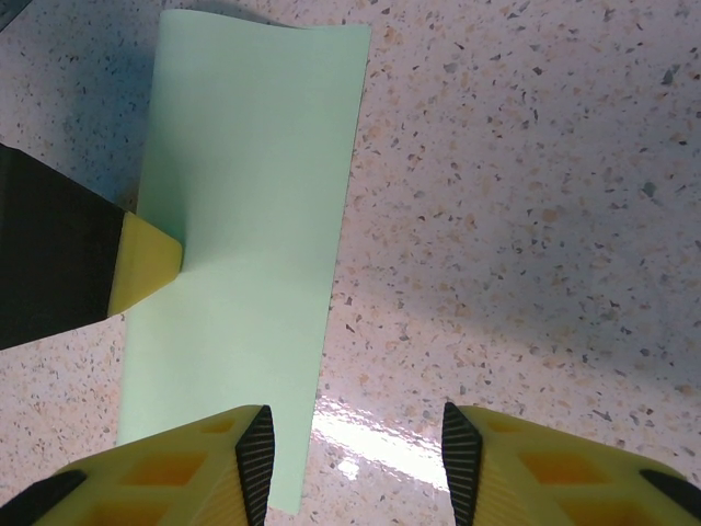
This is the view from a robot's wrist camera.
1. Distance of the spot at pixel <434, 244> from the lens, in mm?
Roughly 147 mm from the viewpoint.
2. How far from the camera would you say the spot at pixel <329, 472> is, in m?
Roughly 0.166 m from the viewpoint.
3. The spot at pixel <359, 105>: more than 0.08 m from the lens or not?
Yep.
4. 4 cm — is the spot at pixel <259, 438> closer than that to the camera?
Nope.
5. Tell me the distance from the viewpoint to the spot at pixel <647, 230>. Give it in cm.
Close to 12.3 cm.
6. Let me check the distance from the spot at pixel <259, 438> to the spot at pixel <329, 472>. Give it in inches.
Approximately 3.8 in.
